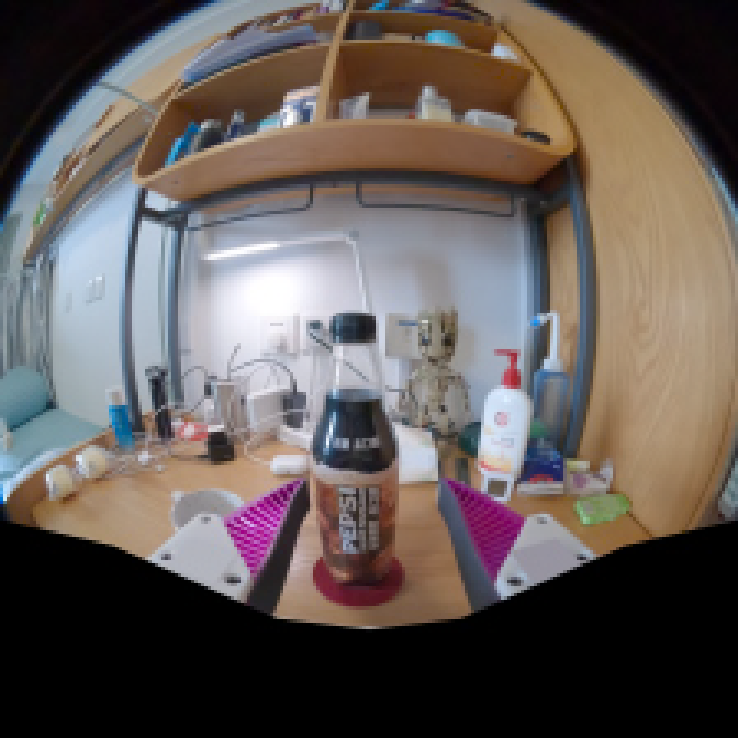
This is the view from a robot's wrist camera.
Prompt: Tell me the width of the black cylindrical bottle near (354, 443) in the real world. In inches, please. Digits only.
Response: 2.1

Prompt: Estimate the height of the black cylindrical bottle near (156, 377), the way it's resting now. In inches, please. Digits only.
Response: 6.0

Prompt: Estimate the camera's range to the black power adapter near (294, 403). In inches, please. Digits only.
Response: 21.3

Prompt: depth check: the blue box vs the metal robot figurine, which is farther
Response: metal robot figurine

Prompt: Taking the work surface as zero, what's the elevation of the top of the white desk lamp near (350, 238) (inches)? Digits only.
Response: 16.4

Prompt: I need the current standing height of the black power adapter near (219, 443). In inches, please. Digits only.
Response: 2.1

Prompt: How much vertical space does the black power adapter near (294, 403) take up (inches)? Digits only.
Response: 3.5

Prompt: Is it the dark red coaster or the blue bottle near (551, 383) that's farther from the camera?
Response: blue bottle

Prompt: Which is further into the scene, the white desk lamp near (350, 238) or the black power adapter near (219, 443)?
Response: white desk lamp

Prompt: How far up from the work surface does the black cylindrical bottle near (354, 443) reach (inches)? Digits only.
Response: 9.4

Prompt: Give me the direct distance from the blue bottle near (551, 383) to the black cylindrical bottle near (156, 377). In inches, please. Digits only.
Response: 30.6

